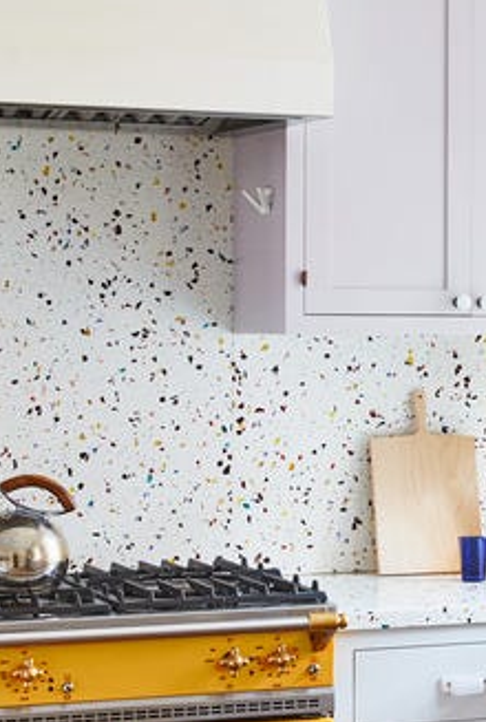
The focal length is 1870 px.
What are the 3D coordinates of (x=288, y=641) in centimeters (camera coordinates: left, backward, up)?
(-8, -330, -50)

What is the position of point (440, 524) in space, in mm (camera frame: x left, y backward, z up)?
(-417, -3961, -346)

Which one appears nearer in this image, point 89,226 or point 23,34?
point 23,34

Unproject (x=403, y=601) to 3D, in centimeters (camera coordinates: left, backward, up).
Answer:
(-30, -352, -45)

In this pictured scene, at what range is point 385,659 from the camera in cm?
342

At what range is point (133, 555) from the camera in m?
3.77

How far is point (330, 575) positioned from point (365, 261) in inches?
28.5

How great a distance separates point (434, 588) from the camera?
3716 millimetres

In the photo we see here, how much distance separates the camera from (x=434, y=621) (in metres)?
3.44

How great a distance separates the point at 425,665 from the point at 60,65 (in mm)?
1276

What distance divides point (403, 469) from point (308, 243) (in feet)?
2.13

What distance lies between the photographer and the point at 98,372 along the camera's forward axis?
373 centimetres

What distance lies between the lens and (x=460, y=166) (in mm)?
3664

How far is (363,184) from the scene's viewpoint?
141 inches

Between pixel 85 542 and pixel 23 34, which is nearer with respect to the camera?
pixel 23 34

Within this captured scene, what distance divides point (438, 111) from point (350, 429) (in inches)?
28.1

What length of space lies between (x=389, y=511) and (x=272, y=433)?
30 centimetres

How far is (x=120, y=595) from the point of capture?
3.30m

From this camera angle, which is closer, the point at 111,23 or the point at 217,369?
the point at 111,23

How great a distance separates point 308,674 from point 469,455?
865mm

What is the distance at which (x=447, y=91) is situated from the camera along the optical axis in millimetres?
3657
